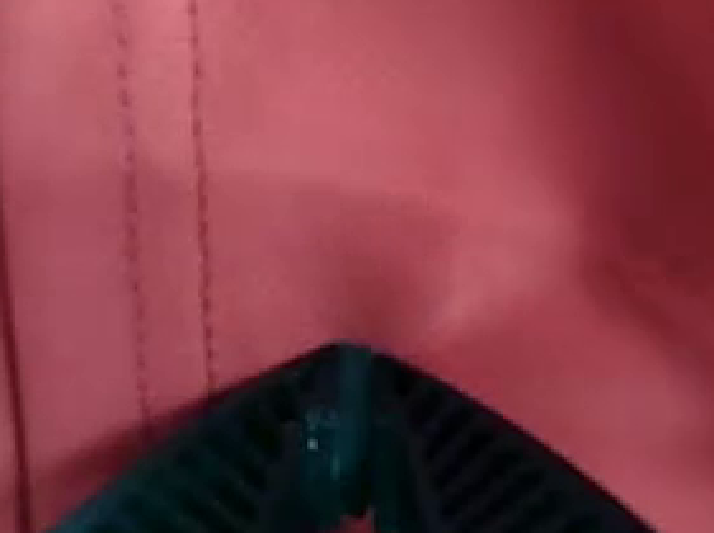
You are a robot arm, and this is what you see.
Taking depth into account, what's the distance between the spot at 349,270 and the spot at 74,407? I'd say 31 mm.
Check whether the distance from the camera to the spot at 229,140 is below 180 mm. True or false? True.
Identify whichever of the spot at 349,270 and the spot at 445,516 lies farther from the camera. The spot at 349,270 is more distant.
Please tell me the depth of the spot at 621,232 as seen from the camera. About 127 mm from the camera.
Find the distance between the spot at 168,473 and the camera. About 106 mm from the camera.
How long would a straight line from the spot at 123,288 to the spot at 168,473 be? That's roughly 21 mm.
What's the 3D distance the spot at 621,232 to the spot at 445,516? It's about 43 mm.
